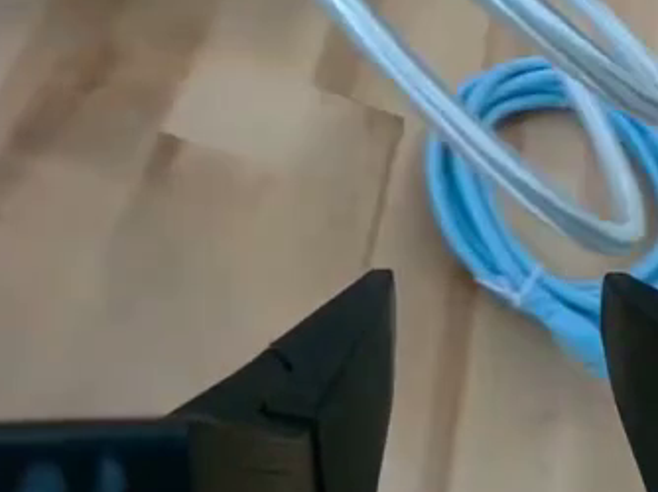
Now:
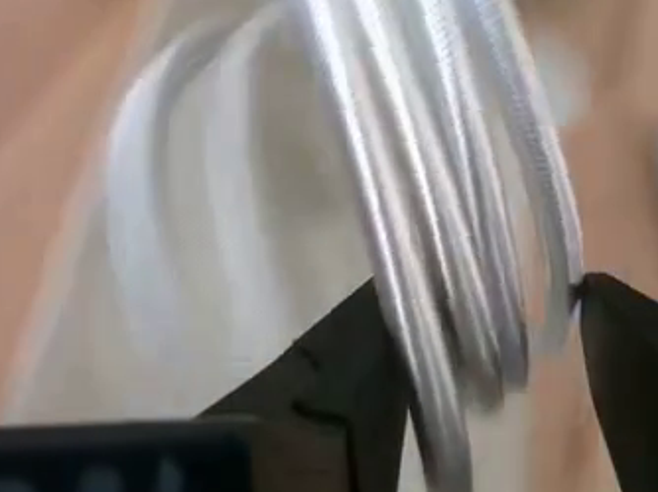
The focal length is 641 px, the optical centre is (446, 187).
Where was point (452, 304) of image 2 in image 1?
moved
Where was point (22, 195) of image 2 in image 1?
out of view
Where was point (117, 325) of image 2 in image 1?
out of view
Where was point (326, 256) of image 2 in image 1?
out of view
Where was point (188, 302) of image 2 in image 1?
out of view
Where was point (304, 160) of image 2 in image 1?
out of view
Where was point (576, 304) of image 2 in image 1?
on the gripper
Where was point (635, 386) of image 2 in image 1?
on the gripper
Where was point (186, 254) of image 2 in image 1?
out of view
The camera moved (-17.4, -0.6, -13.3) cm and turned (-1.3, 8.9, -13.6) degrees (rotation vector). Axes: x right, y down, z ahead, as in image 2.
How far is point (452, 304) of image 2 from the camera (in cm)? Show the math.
Match in image 1: it moved, so can't triangulate
Depth ~ 8.9 cm
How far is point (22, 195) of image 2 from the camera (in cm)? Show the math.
Match in image 1: out of view, so can't triangulate
Depth ~ 19.6 cm
